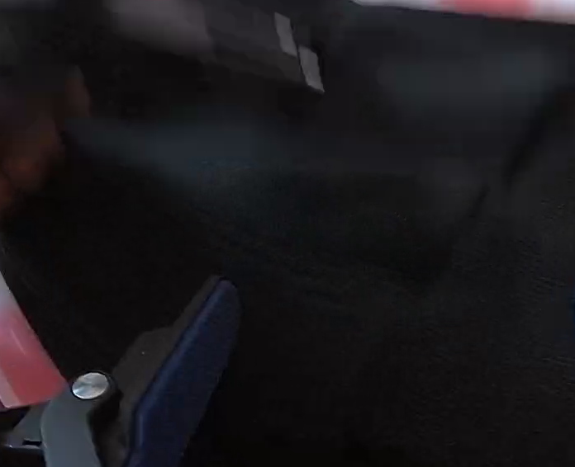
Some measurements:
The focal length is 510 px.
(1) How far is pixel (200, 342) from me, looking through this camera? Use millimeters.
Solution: 103 mm.
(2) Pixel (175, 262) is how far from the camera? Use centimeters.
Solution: 18.2 cm.
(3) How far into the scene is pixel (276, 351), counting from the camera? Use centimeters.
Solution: 15.5 cm.
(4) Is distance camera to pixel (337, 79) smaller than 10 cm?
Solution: No.
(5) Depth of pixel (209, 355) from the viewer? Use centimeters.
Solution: 10.6 cm.
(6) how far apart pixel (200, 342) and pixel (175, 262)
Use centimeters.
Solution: 8.3 cm.
